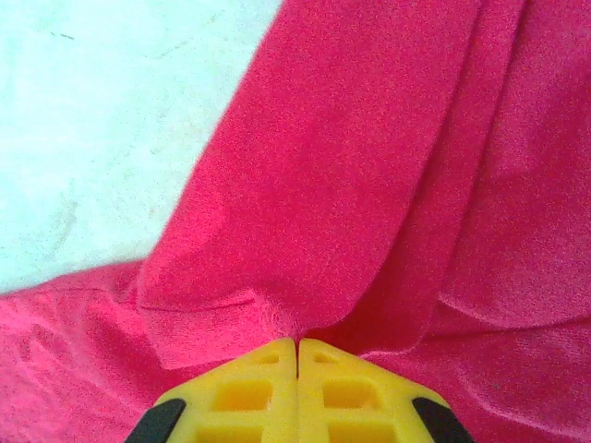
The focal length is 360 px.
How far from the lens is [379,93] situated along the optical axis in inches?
4.17

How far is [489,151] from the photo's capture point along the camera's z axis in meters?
0.099

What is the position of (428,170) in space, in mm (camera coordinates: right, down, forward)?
(40, -15, 104)

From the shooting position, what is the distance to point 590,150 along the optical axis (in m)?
0.089

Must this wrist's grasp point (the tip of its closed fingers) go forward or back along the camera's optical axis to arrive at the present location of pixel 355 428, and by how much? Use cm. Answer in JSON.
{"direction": "back", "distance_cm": 3.4}

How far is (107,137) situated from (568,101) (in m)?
0.175

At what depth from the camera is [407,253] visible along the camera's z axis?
0.350 ft

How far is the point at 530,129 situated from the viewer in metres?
0.094

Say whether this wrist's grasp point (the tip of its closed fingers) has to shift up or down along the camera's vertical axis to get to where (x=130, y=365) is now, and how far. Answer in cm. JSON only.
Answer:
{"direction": "down", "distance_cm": 2.7}

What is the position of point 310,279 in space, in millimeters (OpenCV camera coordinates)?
(6, 18, 114)

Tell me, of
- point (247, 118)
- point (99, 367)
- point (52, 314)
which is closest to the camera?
point (247, 118)

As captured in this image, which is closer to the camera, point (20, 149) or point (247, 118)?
point (247, 118)

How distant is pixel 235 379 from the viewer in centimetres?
7.1

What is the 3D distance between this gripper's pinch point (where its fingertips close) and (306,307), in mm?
20

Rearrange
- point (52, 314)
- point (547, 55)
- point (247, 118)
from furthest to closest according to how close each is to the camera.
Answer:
point (52, 314) → point (247, 118) → point (547, 55)

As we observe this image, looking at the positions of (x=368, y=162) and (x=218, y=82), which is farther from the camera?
(x=218, y=82)

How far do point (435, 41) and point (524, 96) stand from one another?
2.8 centimetres

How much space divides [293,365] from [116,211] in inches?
5.37

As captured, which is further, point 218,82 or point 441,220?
point 218,82

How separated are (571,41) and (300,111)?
7.1cm

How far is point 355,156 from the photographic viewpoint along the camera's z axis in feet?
0.360

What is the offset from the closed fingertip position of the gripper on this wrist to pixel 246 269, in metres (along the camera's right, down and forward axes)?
(-0.017, -0.019, 0.030)

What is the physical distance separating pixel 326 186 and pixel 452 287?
47 mm

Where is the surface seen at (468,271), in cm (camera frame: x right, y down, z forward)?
(5.0, 1.4, 10.2)

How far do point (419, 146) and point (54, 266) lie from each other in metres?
0.210

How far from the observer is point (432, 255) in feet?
0.343

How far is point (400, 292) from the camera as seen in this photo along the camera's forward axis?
0.349 ft
